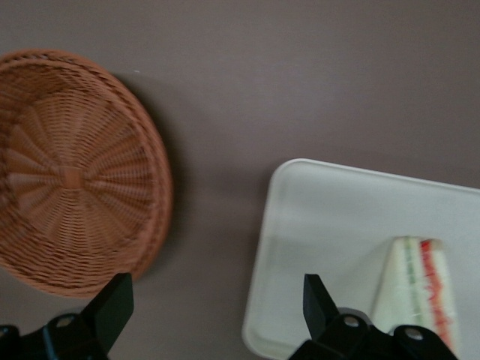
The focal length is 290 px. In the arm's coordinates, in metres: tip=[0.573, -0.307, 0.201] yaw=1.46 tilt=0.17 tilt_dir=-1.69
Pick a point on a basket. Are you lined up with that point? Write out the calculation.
Basket: pixel (67, 172)
Going straight down, the gripper lands at: (258, 200)
Gap right in the image ~ -0.247 m
Gap up in the image ~ 0.032 m
Image right, in the arm's axes = (cos(yaw), sin(yaw)) = (cos(1.46), sin(1.46)) = (0.111, 0.994)
Image up, in the arm's axes = (-sin(yaw), cos(yaw)) = (-0.994, 0.111)
Move = gap right * image right + gap up * image up = -0.247 * (0.111, 0.994) + 0.032 * (-0.994, 0.111) = (-0.059, -0.242) m
Target = tip + move = (0.573, -0.307) + (-0.059, -0.242) = (0.514, -0.549) m
Length of the move = sqrt((-0.059)**2 + (-0.242)**2) = 0.249 m
Lined up (within 0.02 m)? 0.249 >= 0.02, so no
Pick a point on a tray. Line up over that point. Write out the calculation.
Tray: pixel (322, 217)
Going straight down, the gripper lands at: (258, 200)
Gap right in the image ~ 0.077 m
Gap up in the image ~ -0.019 m
Image right, in the arm's axes = (cos(yaw), sin(yaw)) = (cos(1.46), sin(1.46)) = (0.111, 0.994)
Image up, in the arm's axes = (-sin(yaw), cos(yaw)) = (-0.994, 0.111)
Move = gap right * image right + gap up * image up = 0.077 * (0.111, 0.994) + (-0.019) * (-0.994, 0.111) = (0.027, 0.074) m
Target = tip + move = (0.573, -0.307) + (0.027, 0.074) = (0.600, -0.233) m
Length of the move = sqrt(0.027**2 + 0.074**2) = 0.079 m
Already lined up (within 0.02 m)? 0.079 >= 0.02, so no
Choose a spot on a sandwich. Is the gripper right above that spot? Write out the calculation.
Sandwich: pixel (416, 289)
Going straight down, the gripper lands at: (258, 200)
Gap right in the image ~ 0.173 m
Gap up in the image ~ -0.085 m
Image right, in the arm's axes = (cos(yaw), sin(yaw)) = (cos(1.46), sin(1.46)) = (0.111, 0.994)
Image up, in the arm's axes = (-sin(yaw), cos(yaw)) = (-0.994, 0.111)
Move = gap right * image right + gap up * image up = 0.173 * (0.111, 0.994) + (-0.085) * (-0.994, 0.111) = (0.104, 0.163) m
Target = tip + move = (0.573, -0.307) + (0.104, 0.163) = (0.677, -0.144) m
Length of the move = sqrt(0.104**2 + 0.163**2) = 0.193 m
Lined up (within 0.02 m)? 0.193 >= 0.02, so no
